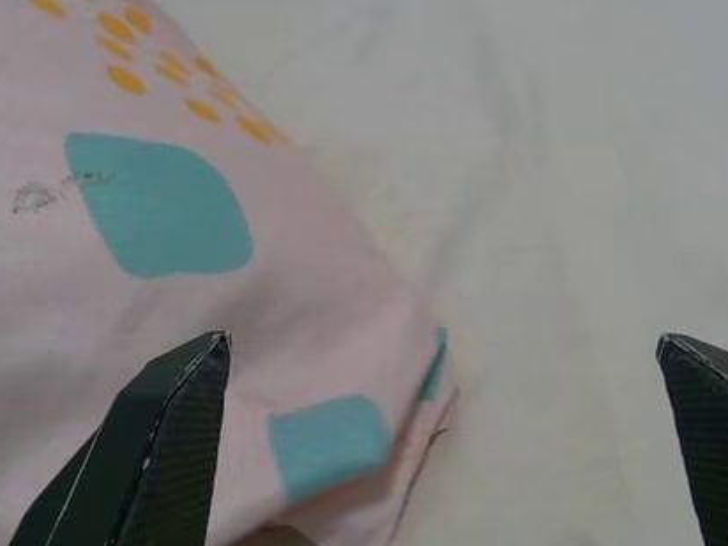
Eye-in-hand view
[request] I need to know which of the surface at <532, 283> and the surface at <555, 416> is farther from the camera. Tell me briefly.
[reply] The surface at <532, 283> is deeper.
[request] Of the surface at <340, 152> and the surface at <591, 377>, which sits deeper in the scene? Tell me briefly.
[reply] The surface at <340, 152> is deeper.
[request] Depth reading at the surface at <131, 11> in metres? Tell me briefly.
[reply] Around 0.288 m.
